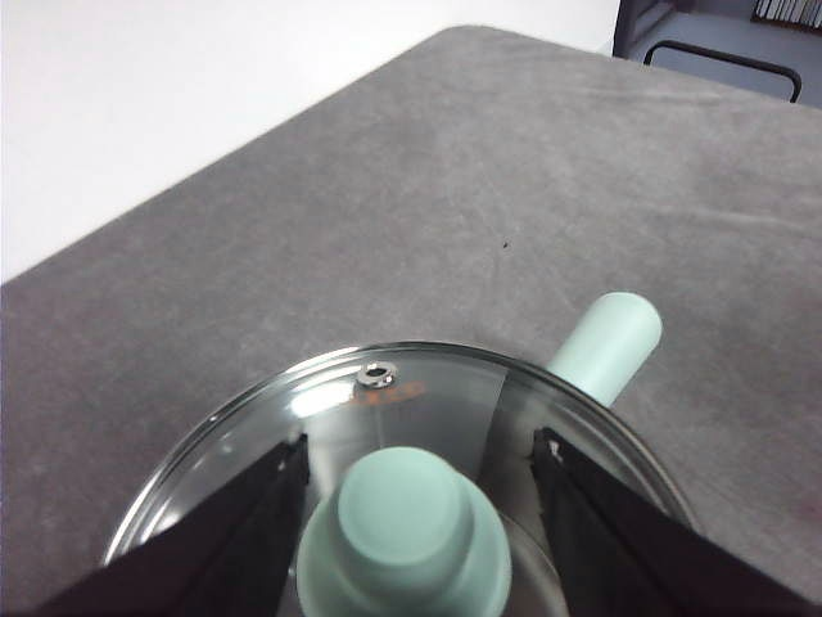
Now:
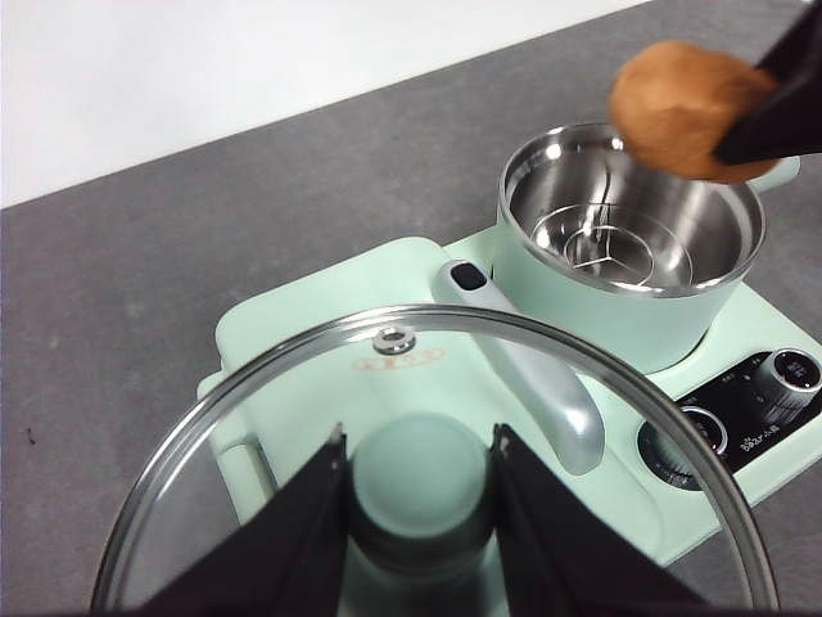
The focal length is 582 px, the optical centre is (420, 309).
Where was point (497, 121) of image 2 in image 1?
[205, 291]
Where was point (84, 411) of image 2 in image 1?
out of view
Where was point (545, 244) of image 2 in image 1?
out of view
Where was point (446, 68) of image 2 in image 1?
[116, 222]
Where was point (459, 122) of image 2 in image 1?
[143, 310]
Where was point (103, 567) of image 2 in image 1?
moved
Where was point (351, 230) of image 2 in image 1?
out of view
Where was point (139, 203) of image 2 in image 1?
out of view
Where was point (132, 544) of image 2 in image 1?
moved
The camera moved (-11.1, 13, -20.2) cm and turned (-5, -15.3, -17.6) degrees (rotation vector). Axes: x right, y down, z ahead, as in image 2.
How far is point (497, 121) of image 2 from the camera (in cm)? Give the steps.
Same point in image 1: (205, 291)
Lens distortion: small
Corrected for the turn = (205, 291) rotated by (5, 15.3, 17.6) degrees = (388, 205)
Shift in x = 388 − 497 = -109 px
Pixels from centre = 388 − 420 = -32 px
Depth = (focal length × move right − pixels from centre × move ahead) ÷ shift = (582 × (-11.1) − (-32) × (-20.2)) ÷ (-109) = (-6460.2 − 646.4) ÷ (-109) = -7106.6 ÷ (-109) = 65.2 cm
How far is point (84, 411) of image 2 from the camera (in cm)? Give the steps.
Same point in image 1: out of view, so can't triangulate
Estimated depth ≈ 42.6 cm
